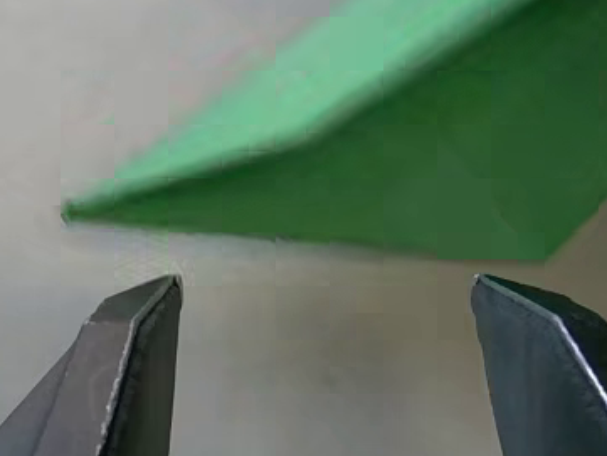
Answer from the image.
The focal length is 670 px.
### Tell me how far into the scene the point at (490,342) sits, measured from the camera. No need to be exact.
10 cm.

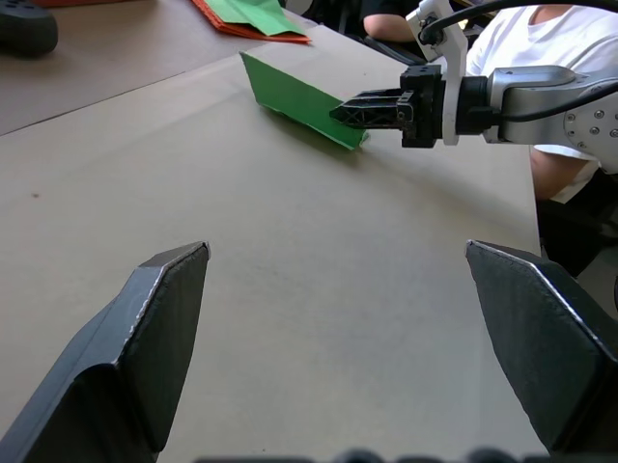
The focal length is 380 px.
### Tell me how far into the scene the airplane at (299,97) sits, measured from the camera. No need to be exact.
34 cm.

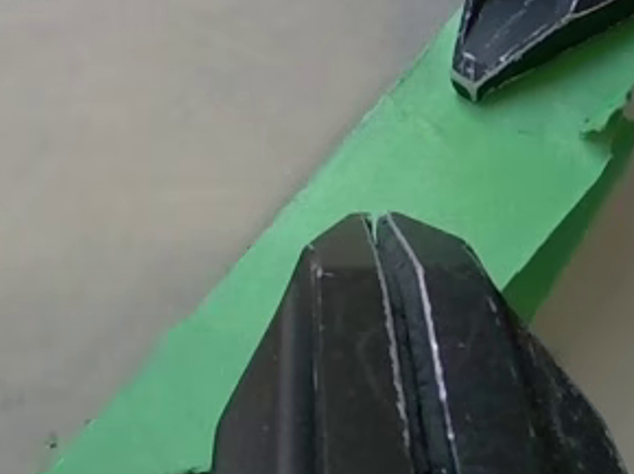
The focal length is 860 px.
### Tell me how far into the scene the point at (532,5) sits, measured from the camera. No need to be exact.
13 cm.

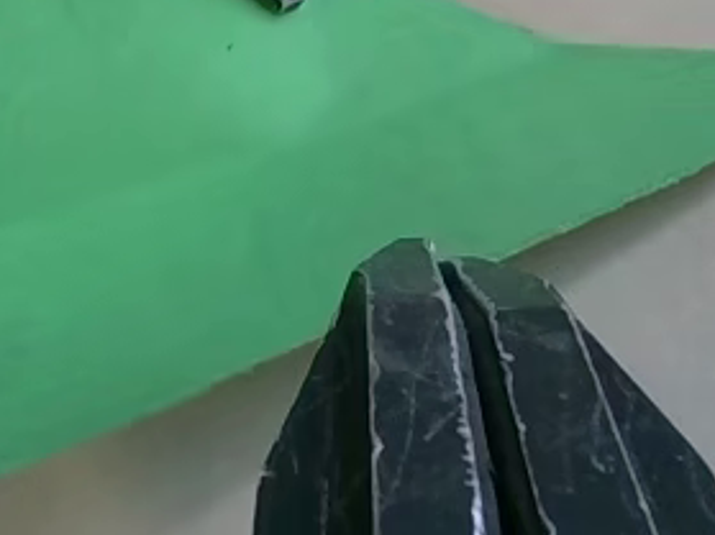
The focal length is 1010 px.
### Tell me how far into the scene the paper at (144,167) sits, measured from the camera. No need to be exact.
15 cm.

